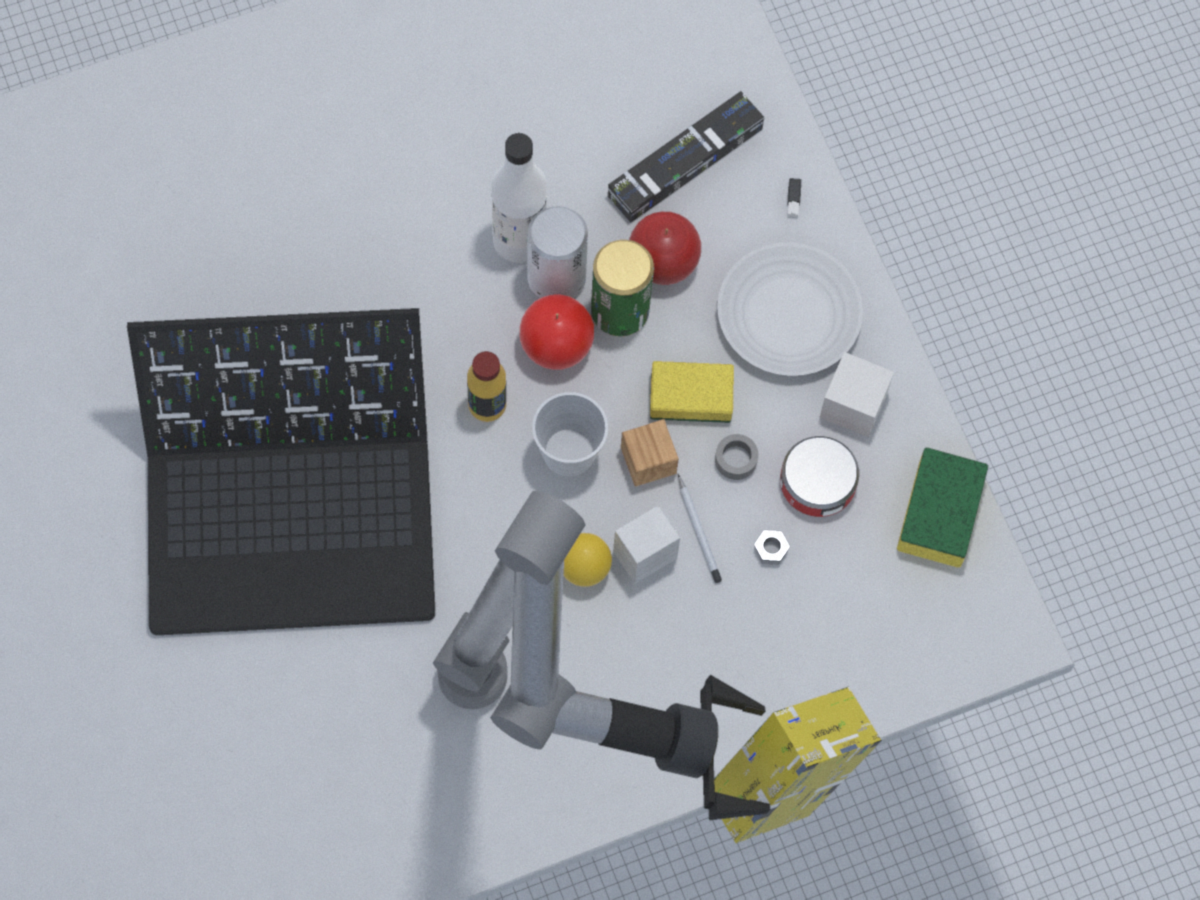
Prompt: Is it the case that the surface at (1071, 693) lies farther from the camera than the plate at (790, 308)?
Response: Yes

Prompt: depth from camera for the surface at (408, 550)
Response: 3.07 m

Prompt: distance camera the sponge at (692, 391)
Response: 3.12 m

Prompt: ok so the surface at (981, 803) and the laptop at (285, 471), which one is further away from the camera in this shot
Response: The surface at (981, 803)

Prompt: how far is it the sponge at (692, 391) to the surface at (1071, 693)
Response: 0.94 m

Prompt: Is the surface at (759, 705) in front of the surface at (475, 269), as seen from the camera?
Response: Yes

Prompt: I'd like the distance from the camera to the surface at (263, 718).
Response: 3.01 m

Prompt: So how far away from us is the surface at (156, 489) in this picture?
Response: 3.08 m

